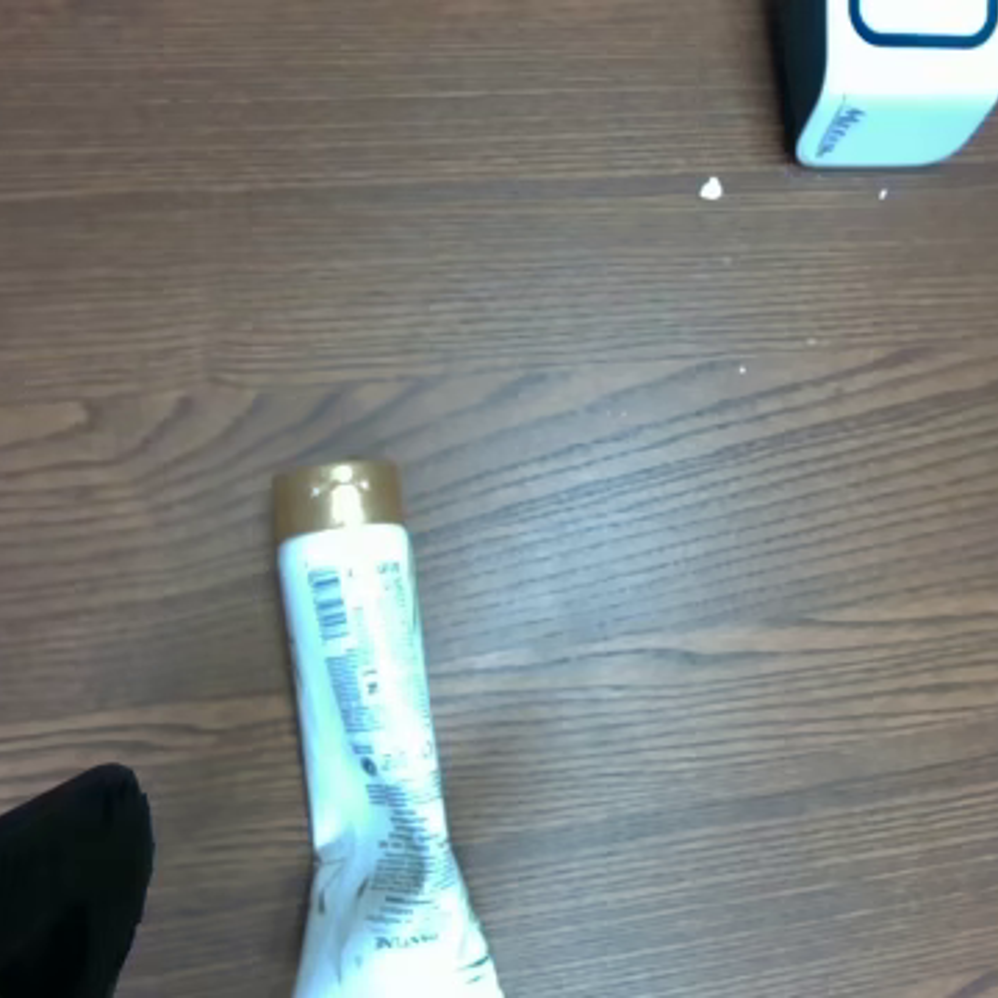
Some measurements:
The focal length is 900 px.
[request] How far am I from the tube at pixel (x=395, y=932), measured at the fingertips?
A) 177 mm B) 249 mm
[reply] B)
